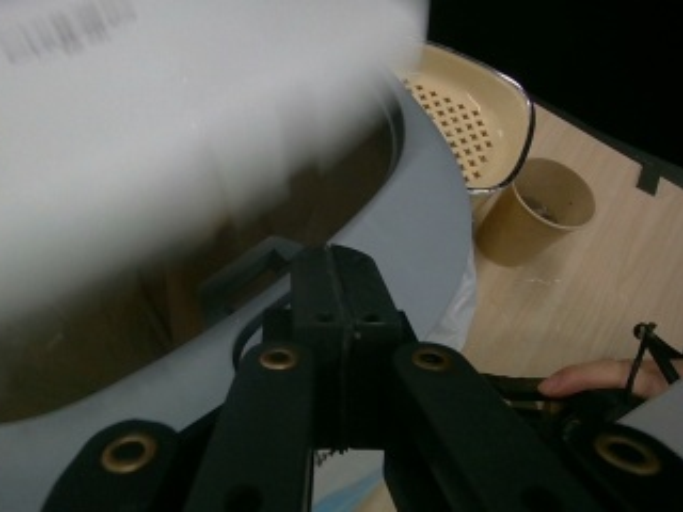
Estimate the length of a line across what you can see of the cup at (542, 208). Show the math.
True span ≈ 9.7 cm
Edges: (497, 263), (573, 173)
Span in the image = sqrt((573 - 497)^2 + (263 - 173)^2) = 118 px
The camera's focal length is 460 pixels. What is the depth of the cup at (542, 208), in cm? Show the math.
Depth = focal length * true span / span in the image = 460 * 9.7 / 118 = 37.8 cm
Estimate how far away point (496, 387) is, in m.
0.310
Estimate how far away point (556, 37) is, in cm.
96.3
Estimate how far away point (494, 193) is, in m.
0.302
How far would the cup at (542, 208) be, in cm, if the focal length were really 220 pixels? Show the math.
Depth = focal length * true span / span in the image = 220 * 9.7 / 118 = 18.1 cm
